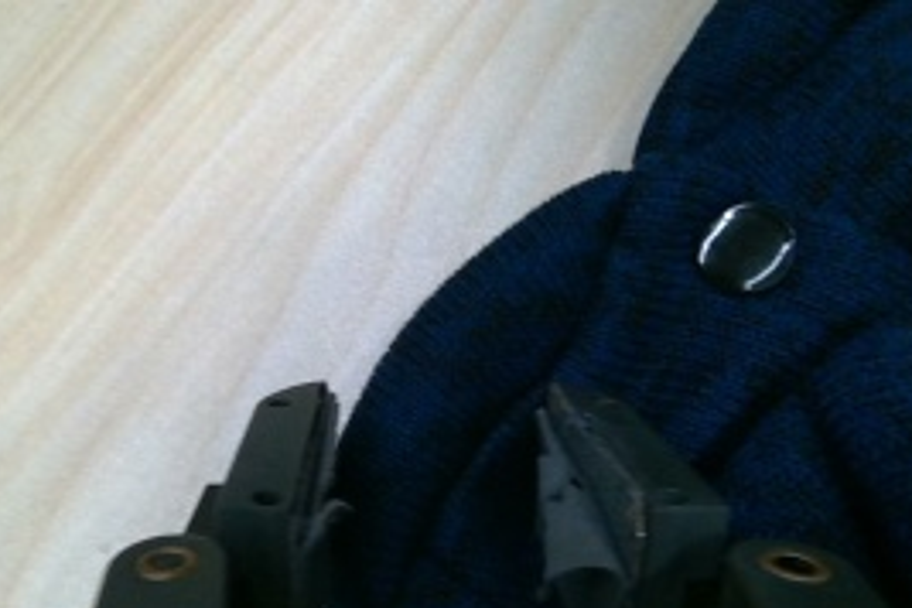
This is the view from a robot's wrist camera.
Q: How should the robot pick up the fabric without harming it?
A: It should pinch a fold of the cloth gently and lift slowly so the knit doesn't snag or stretch.
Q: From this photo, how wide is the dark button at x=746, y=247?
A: 1.0cm
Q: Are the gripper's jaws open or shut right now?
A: The jaws are open, with a clear gap between them.
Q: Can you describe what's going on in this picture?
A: A dark two-jawed gripper reaches in from the bottom of the view toward a piece of navy blue knitted fabric. The fabric has a shiny, dark round button-like piece on it and lies in soft folds on a pale surface with a wood-grain pattern.
